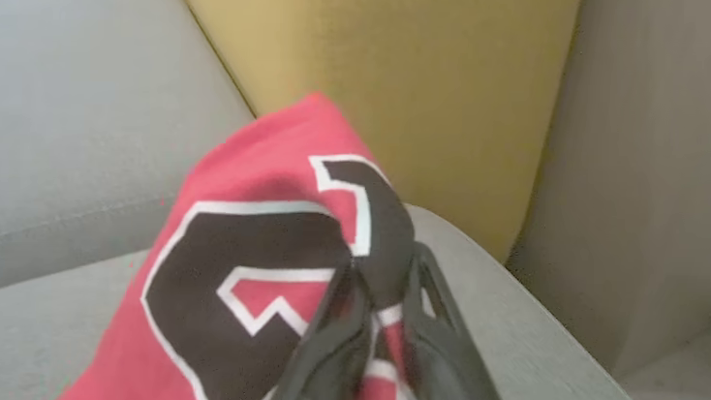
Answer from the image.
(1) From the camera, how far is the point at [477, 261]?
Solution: approx. 36.7 centimeters
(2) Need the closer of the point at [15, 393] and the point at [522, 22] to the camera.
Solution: the point at [15, 393]
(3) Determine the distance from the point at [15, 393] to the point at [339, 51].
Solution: approx. 34.3 centimeters
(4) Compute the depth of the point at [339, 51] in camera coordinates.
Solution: approx. 43.5 centimeters
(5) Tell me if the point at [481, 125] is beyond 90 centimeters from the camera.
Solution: no
